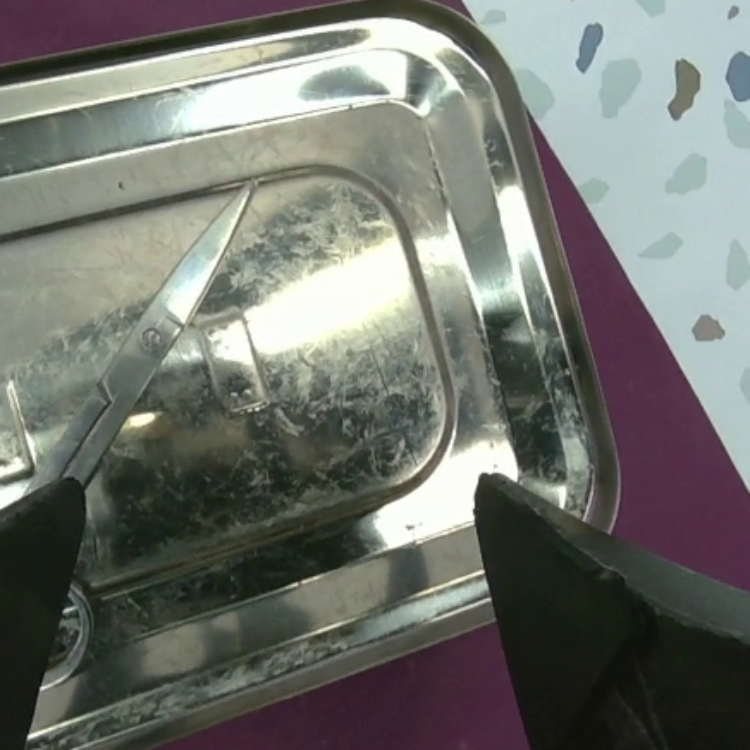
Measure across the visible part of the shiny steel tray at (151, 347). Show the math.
True size: about 17.0 cm
Opposite edges: (98, 50), (219, 717)
Size in pixels = sqrt((219 - 98)^2 + (717 - 50)^2) = 678 px
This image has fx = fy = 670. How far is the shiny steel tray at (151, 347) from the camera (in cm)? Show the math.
Depth = focal length * true size / size in pixels = 670 * 17.0 / 678 = 16.8 cm
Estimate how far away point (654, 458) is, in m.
0.196
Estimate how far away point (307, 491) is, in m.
0.176
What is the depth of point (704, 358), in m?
0.203
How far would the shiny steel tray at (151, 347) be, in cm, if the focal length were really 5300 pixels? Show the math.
Depth = focal length * true size / size in pixels = 5300 * 17.0 / 678 = 132.9 cm
